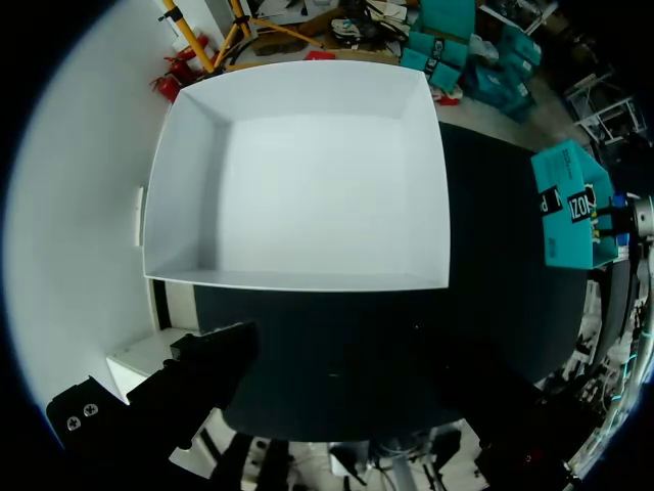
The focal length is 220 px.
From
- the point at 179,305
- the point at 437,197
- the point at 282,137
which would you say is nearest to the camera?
the point at 437,197

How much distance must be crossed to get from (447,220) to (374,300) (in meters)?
0.189

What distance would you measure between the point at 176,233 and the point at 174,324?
49.65 inches

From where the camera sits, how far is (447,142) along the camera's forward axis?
34.6 cm

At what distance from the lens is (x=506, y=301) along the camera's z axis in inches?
13.61

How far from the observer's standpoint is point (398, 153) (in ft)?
1.126

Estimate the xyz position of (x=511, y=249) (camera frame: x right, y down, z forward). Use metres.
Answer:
(0.380, -0.006, 0.345)

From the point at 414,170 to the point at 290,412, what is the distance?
0.506 metres

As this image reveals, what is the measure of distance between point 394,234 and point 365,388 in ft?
0.950

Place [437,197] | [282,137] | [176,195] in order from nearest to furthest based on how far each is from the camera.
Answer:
[437,197], [176,195], [282,137]

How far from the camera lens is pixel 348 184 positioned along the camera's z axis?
0.345m

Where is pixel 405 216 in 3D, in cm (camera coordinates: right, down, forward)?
(12.0, -5.9, 34.4)

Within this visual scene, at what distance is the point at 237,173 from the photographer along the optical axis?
34.7 cm

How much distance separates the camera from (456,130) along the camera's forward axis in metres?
0.347

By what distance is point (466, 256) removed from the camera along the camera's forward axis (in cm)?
34.7

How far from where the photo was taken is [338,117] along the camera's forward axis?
13.48 inches

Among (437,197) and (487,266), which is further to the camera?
(487,266)

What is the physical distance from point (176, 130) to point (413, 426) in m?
0.743

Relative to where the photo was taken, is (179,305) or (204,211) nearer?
(204,211)

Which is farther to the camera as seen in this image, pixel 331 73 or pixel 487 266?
pixel 487 266

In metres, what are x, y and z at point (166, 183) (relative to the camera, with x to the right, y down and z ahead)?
(-0.257, -0.105, 0.247)

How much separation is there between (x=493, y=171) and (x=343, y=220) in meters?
0.346

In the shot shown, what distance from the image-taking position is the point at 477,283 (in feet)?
1.137
